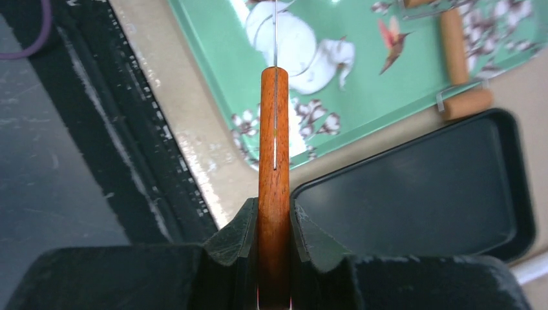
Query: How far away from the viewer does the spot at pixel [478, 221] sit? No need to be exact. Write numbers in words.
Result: forty-three centimetres
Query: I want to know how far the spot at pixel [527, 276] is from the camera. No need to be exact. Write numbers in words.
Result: forty-three centimetres
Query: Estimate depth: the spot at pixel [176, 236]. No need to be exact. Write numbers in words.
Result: thirty-eight centimetres
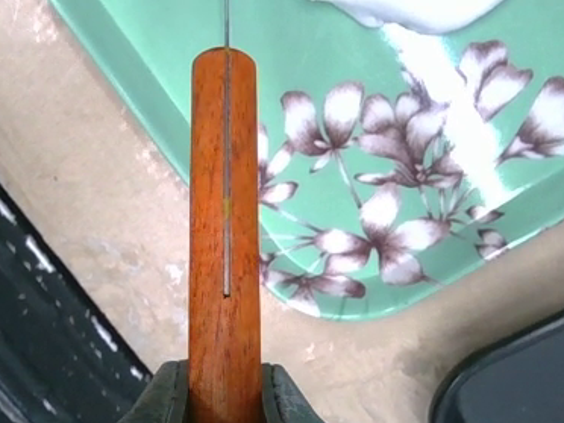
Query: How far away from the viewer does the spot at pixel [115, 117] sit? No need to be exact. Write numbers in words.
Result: twenty-six centimetres
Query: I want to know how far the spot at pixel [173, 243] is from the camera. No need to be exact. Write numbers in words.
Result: twenty-eight centimetres
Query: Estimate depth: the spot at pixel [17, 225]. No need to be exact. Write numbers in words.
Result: twenty-seven centimetres
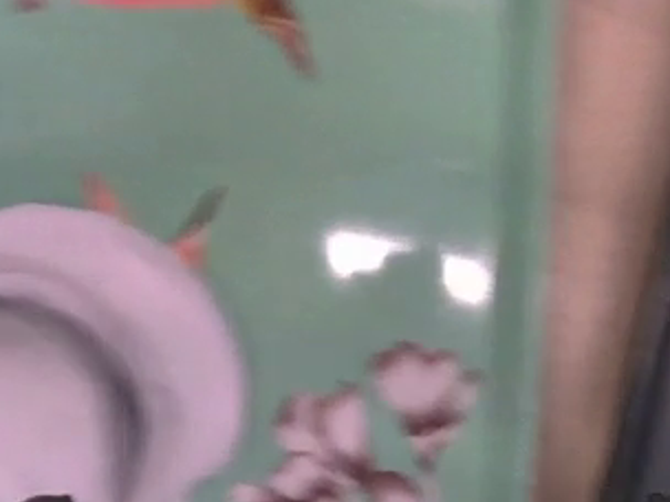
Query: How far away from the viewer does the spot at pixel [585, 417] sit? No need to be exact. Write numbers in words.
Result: twenty-six centimetres
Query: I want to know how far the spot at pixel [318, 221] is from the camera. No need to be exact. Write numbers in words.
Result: twenty-seven centimetres
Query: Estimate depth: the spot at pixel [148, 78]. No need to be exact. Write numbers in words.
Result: twenty-seven centimetres
